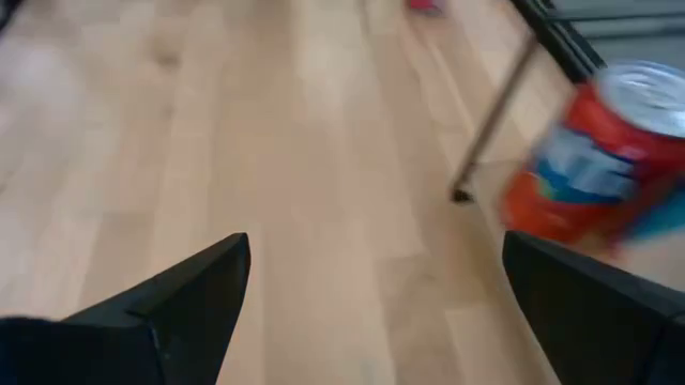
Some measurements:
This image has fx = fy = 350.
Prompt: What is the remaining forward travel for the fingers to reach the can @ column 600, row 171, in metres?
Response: Approximately 0.073m.

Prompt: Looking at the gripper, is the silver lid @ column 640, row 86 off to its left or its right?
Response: right

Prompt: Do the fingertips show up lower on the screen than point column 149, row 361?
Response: No.

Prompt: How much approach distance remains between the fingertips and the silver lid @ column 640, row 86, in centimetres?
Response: Approximately 8.1cm.

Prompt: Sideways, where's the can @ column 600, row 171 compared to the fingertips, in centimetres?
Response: Probably 12.3cm to the right.

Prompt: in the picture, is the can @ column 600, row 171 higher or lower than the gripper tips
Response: The can @ column 600, row 171 is higher in the picture.

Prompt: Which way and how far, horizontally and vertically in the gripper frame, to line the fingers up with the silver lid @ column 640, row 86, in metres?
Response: The gripper should go 0.137m to the right and 0.045m up.

